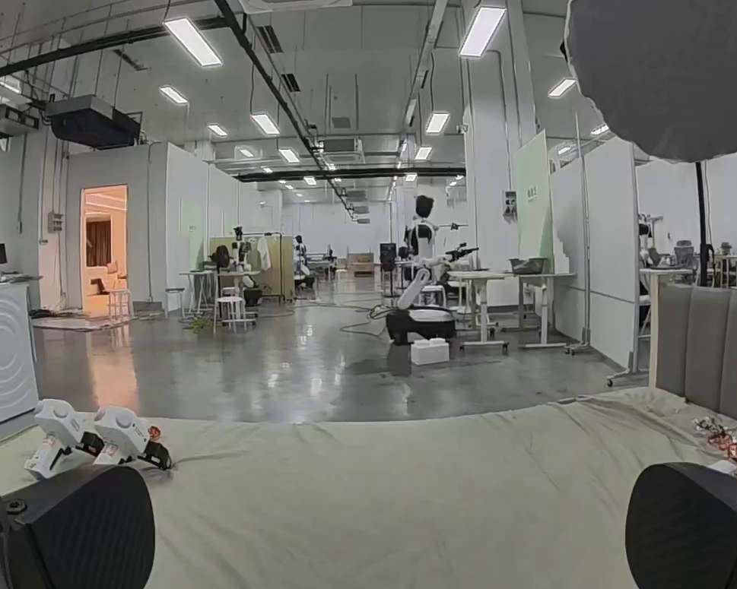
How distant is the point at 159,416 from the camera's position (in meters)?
2.546

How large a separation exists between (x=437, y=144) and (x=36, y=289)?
7.456m

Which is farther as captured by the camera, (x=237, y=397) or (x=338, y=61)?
(x=338, y=61)

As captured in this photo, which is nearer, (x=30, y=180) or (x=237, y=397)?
(x=237, y=397)

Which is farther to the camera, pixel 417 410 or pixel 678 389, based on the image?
pixel 417 410

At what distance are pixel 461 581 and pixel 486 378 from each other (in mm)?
2756

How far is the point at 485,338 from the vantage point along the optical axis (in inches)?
158.80

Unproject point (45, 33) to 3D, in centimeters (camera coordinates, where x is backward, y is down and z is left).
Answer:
(-516.0, -432.2, 571.8)

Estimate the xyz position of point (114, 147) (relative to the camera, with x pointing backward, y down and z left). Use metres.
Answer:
(-6.559, -2.525, 4.575)

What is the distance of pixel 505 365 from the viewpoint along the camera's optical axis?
3491 mm

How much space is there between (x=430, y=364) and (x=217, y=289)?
3.713 m

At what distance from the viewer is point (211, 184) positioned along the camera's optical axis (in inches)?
289.76

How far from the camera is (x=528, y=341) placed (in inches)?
166.50

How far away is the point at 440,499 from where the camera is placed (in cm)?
79.8

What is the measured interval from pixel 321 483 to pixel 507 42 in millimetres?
6953

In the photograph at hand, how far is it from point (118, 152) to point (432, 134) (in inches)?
222.17

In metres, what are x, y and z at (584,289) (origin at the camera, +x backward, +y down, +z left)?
(-3.590, -0.015, -1.951)

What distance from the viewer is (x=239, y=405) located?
280.7cm

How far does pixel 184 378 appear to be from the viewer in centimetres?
344.4

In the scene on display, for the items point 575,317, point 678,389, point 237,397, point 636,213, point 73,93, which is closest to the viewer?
point 678,389

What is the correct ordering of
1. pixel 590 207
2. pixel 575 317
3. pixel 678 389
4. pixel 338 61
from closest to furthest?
1. pixel 678 389
2. pixel 590 207
3. pixel 575 317
4. pixel 338 61

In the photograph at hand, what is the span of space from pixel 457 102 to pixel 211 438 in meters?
7.158

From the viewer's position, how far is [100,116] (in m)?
5.572
